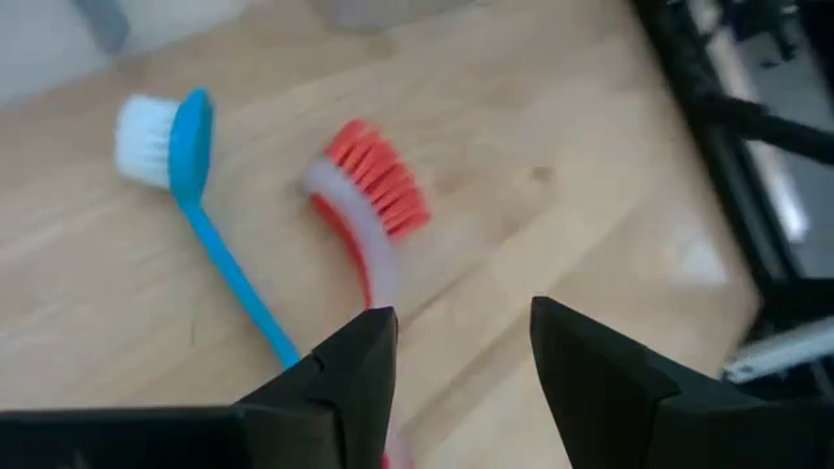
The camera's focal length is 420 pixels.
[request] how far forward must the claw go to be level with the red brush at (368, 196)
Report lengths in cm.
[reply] 12.5 centimeters
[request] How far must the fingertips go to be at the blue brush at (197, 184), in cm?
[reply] 13.8 centimeters
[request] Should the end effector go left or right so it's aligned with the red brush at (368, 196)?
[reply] left
